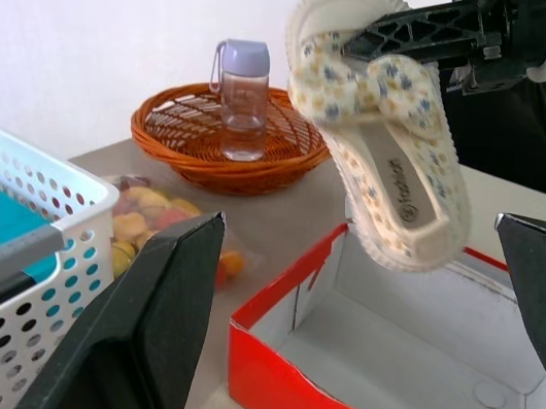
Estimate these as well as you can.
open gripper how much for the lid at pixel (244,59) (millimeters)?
I'd say 53 mm.

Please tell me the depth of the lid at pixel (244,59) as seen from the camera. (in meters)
Roughly 0.451 m.

